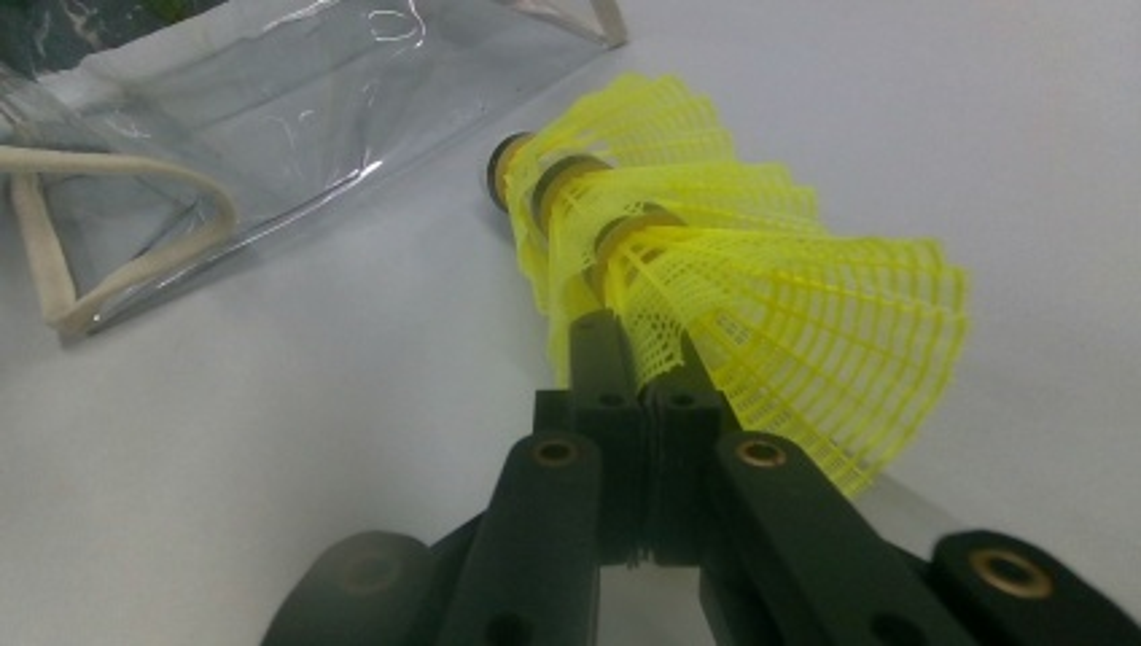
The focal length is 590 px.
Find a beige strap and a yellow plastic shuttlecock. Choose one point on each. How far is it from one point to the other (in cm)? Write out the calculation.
Beige strap: pixel (68, 313), depth: about 19.1 cm
Yellow plastic shuttlecock: pixel (687, 246), depth: about 11.1 cm
Difference across the image: about 18.8 cm
Depth difference = 19.1 - 11.1 = 8.0 cm
Straight-line distance = sqrt(difference across the image^2 + depth difference^2) = sqrt(18.8^2 + 8.0^2) = 20.4 cm
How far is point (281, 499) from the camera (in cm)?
14.6
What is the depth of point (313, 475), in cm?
14.9
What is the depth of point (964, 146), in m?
0.184
